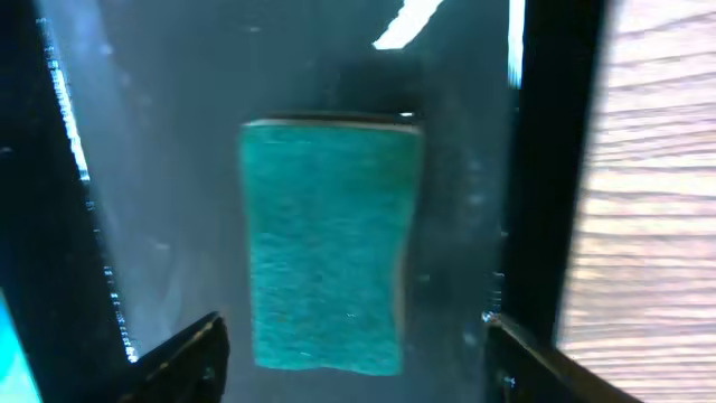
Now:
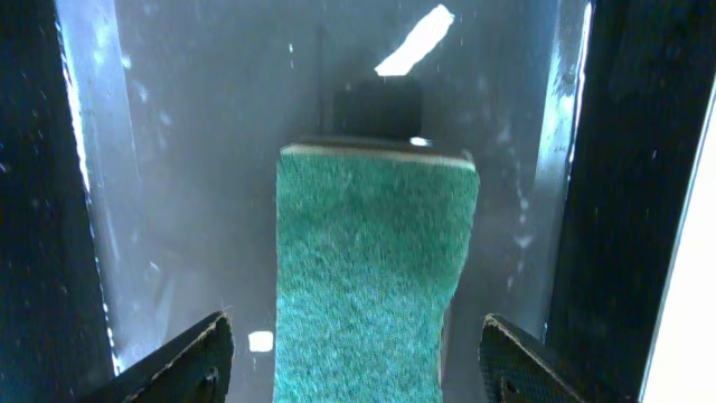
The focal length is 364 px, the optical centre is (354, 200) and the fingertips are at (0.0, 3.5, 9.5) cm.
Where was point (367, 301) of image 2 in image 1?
[330, 256]
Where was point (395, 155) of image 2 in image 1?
[346, 123]
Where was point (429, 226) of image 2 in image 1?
[378, 185]
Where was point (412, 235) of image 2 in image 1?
[364, 193]
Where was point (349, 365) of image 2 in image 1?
[318, 312]
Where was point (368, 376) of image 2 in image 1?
[335, 320]
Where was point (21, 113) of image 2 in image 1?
[15, 102]
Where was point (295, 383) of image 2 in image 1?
[272, 327]
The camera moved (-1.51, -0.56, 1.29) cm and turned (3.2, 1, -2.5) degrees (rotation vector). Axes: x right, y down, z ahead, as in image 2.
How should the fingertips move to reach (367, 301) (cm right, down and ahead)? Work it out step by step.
Same point in image 1: (330, 256)
Lens distortion: small
Without the rotation = (330, 256) rotated by (-3.2, -1, 2.5) degrees = (320, 276)
Disparity in x = 320 - 367 = -47 px
Pixels from centre = 320 - 354 = -34 px
Depth = (focal length * move right - pixels from centre * move ahead) / disparity = (364 * (-1.51) - (-34) * 1.29) / (-47) = (-549.64 - (-43.86)) / (-47) = -505.78 / (-47) = 10.8 cm
Right of the camera = (x - centre x) * depth / focal length = (367 - 354) * 10.8 / 364 = 0.4 cm
Down from the camera = (y - centre y) * depth / focal length = (301 - 200) * 10.8 / 364 = 3.0 cm
From the fingertips = (right, down, depth) - fingertips = (0.4, 3.0, 10.8) - (0.0, 3.5, 9.5) = (0.4, -0.5, 1.3) cm
Between the fingers? maybe
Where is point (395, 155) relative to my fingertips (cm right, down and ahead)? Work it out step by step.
Same point in image 1: (346, 123)
Lens distortion: small
Without the rotation = (346, 123) rotated by (-3.2, -1, 2.5) degrees = (343, 144)
Disparity in x = 343 - 395 = -52 px
Pixels from centre = 343 - 354 = -11 px
Depth = (focal length * move right - pixels from centre * move ahead) / disparity = (364 * (-1.51) - (-11) * 1.29) / (-52) = (-549.64 - (-14.19)) / (-52) = -535.45 / (-52) = 10.3 cm
Right of the camera = (x - centre x) * depth / focal length = (395 - 354) * 10.3 / 364 = 1.2 cm
Down from the camera = (y - centre y) * depth / focal length = (155 - 200) * 10.3 / 364 = -1.3 cm
From the fingertips = (right, down, depth) - fingertips = (1.2, -1.3, 10.3) - (0.0, 3.5, 9.5) = (1.2, -4.8, 0.8) cm
Between the fingers? no
